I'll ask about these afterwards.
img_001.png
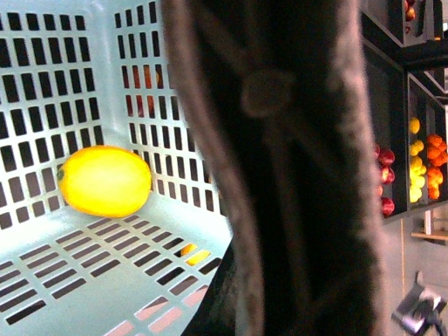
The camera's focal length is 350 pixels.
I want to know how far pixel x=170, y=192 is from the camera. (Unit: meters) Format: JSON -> {"answer_m": 0.338}
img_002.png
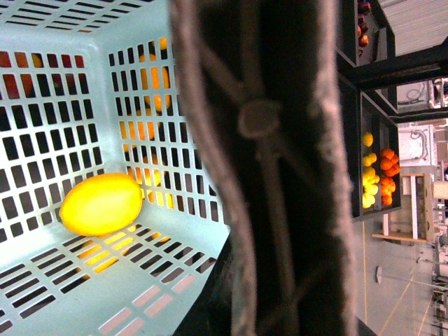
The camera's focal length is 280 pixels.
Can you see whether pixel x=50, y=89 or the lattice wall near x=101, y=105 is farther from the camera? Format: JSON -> {"answer": "lattice wall near x=101, y=105"}
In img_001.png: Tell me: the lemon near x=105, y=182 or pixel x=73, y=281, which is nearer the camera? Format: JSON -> {"answer": "pixel x=73, y=281"}
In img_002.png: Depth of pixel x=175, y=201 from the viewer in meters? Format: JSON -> {"answer_m": 0.318}
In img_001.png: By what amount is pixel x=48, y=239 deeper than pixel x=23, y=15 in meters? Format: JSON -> {"answer_m": 0.042}
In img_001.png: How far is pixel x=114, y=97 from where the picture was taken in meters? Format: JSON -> {"answer_m": 0.332}
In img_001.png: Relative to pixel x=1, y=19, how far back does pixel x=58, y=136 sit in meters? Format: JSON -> {"answer_m": 0.054}
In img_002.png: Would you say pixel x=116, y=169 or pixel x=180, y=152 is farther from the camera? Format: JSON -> {"answer": "pixel x=116, y=169"}
